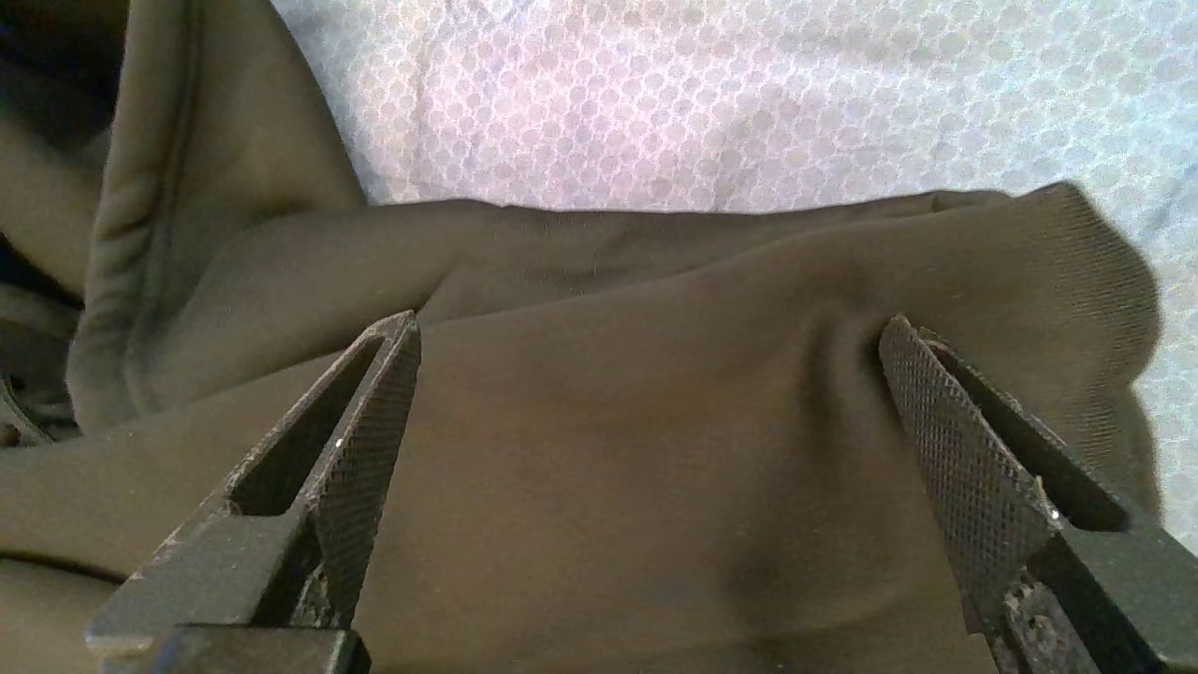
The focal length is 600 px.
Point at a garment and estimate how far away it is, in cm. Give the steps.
Pixel: (659, 516)
Opposite edges: (75, 335), (1153, 340)
Span in the image = √((1153 − 75)² + (340 − 335)²) = 1078 px
Physical span ≈ 26.8 cm
Distance = focal length × physical span ÷ span in the image = 600 × 26.8 ÷ 1078 = 14.9 cm
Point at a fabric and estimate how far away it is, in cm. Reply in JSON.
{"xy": [742, 106], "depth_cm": 18.4}
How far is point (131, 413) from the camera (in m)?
0.161
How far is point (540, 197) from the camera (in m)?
0.205
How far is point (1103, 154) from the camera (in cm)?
15.2
